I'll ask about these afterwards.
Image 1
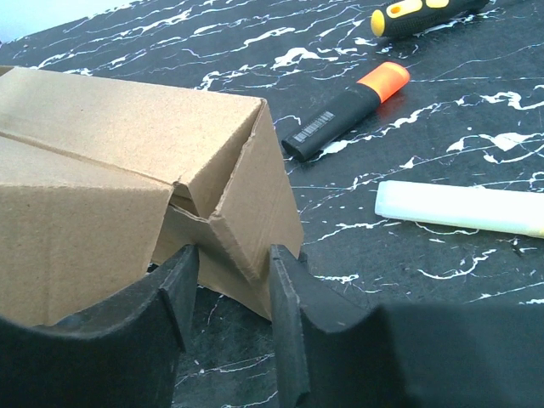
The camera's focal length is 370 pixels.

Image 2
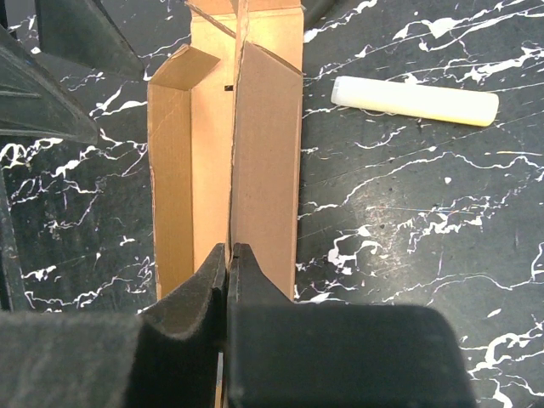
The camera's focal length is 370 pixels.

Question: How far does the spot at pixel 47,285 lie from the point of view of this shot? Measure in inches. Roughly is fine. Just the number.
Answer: 14

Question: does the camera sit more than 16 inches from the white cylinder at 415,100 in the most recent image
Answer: no

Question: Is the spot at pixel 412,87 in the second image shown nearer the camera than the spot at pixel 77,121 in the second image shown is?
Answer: no

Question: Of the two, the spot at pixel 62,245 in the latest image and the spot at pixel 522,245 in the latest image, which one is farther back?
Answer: spot at pixel 62,245 in the latest image

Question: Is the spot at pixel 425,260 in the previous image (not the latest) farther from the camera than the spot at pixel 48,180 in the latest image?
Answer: no

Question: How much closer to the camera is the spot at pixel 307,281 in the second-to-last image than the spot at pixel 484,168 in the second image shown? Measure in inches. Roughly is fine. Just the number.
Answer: 7

